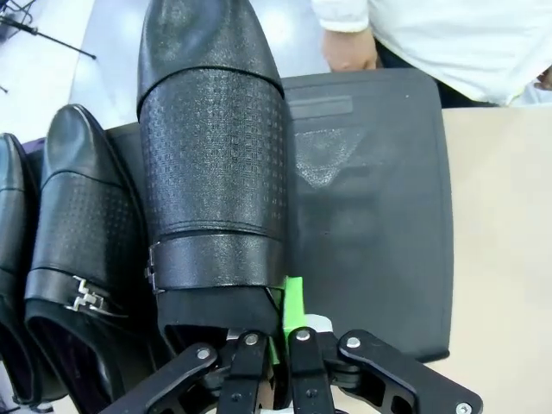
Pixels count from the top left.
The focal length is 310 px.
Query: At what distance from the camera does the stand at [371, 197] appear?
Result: 23.0 cm
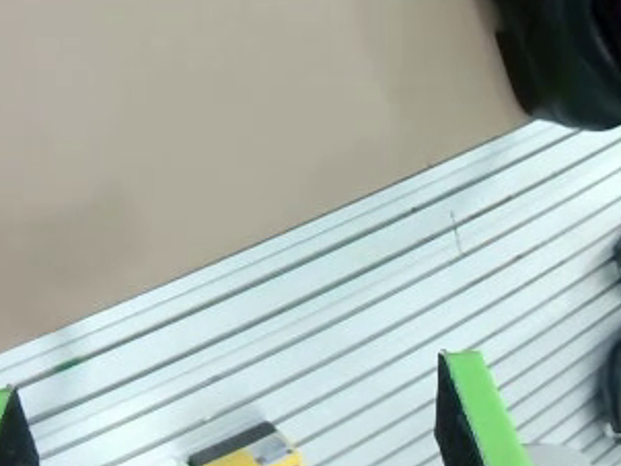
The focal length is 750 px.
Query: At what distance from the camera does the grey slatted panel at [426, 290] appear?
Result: 65.0 cm
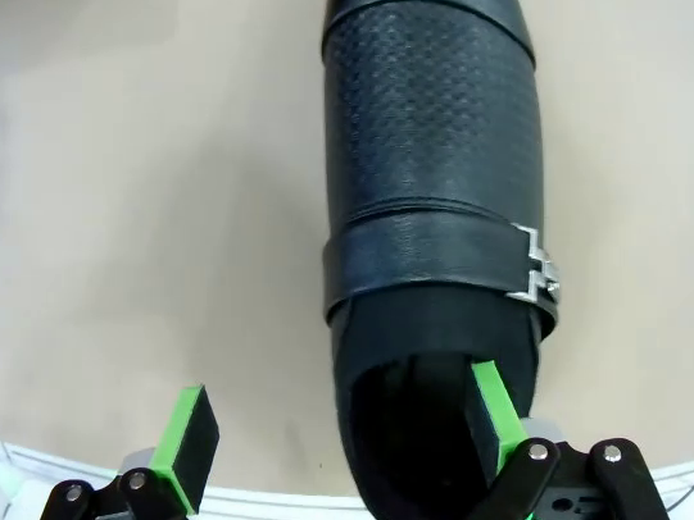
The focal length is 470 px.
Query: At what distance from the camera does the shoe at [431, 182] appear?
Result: 13.0 cm
